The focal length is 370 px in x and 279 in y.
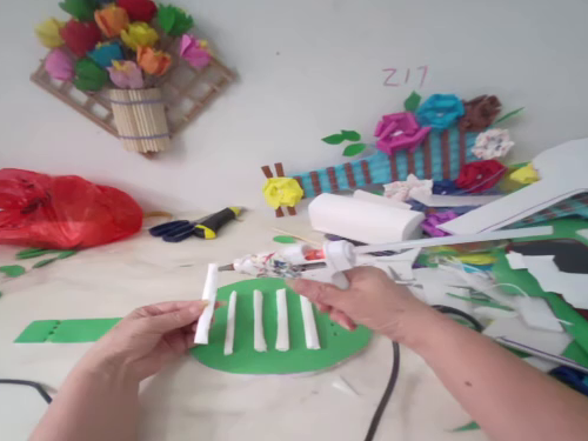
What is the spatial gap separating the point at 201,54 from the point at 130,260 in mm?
385

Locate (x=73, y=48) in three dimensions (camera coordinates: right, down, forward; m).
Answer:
(-0.303, -0.309, 0.539)

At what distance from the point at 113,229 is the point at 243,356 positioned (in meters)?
0.404

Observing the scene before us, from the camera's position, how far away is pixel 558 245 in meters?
0.468

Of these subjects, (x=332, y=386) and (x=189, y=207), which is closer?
(x=332, y=386)

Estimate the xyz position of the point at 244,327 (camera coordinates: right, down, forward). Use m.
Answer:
(-0.050, 0.145, 0.358)

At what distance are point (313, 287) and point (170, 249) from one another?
0.347 metres

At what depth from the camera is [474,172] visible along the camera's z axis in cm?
66.8

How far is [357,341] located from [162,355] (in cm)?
18.9

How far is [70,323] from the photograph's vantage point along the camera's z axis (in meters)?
0.371

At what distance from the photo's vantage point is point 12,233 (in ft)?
1.801

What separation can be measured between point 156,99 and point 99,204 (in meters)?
0.228

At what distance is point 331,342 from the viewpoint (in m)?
0.344

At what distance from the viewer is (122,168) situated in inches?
27.10

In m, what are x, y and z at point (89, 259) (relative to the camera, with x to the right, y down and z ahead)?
(-0.322, 0.077, 0.539)

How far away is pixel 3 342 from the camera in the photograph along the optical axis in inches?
13.38

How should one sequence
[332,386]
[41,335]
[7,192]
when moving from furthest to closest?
[7,192], [41,335], [332,386]

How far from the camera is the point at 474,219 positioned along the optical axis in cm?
51.9

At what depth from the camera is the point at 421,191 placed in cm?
65.5

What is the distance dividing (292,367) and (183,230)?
1.320 ft

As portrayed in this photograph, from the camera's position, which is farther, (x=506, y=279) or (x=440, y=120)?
(x=440, y=120)

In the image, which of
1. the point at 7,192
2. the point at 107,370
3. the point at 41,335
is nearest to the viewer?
the point at 107,370
